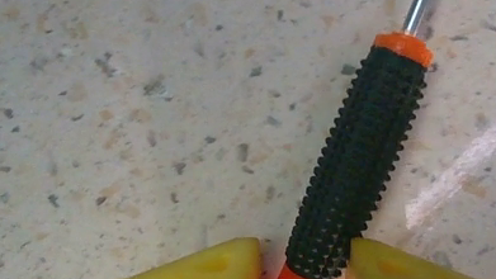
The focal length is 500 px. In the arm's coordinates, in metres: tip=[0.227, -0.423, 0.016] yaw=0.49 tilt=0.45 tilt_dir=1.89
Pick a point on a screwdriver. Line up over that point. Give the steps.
Screwdriver: pixel (365, 151)
Spot straight below the gripper: (300, 268)
Error right in the image ≈ 0.011 m
Error up in the image ≈ 0.023 m
Image right, in the arm's axes = (cos(yaw), sin(yaw)) = (cos(0.49), sin(0.49)) = (0.882, 0.471)
Image up, in the arm's axes = (-sin(yaw), cos(yaw)) = (-0.471, 0.882)
Move = error right × image right + error up × image up = 0.011 × (0.882, 0.471) + 0.023 × (-0.471, 0.882) = (-0.001, 0.025) m
Goal = tip + move = (0.227, -0.423) + (-0.001, 0.025) = (0.226, -0.398) m
Length of the move = √((-0.001)² + 0.025²) = 0.025 m
Lined up before the move (within 0.02 m)? 0.025 ≥ 0.02, so no
